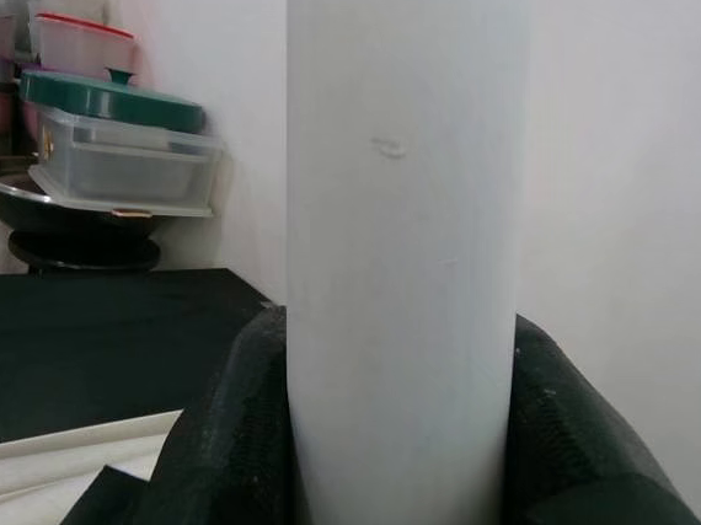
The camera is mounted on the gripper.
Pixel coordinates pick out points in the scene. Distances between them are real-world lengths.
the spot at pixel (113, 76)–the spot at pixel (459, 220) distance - 1.13 m
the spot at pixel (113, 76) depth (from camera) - 1.00 m
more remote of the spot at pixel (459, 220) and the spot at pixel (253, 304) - the spot at pixel (253, 304)
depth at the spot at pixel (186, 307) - 0.80 m
